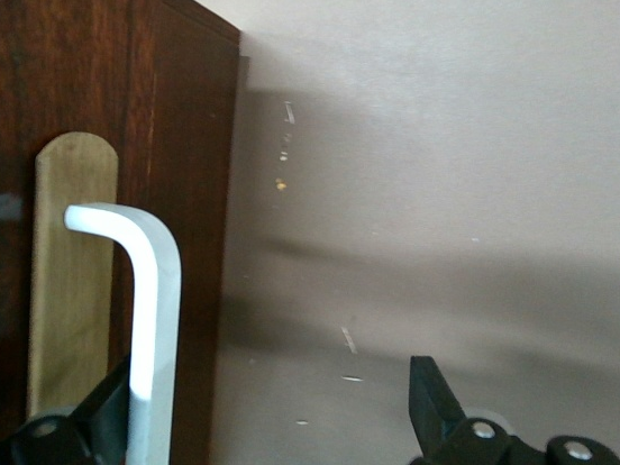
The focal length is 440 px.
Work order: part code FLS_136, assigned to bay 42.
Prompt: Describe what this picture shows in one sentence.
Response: A white curved handle on a brass-coloured backing plate is fixed to a dark brown wooden surface beside a pale, scuffed wall or panel, with black gripper parts at the bottom edge.

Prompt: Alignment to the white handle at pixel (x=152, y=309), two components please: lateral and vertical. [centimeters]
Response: 3 cm to the left and 3 cm up, then it's aligned.

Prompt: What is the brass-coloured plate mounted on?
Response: A dark brown wooden surface

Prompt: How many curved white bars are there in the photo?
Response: One

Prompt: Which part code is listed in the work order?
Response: The part code listed is FLS_136.

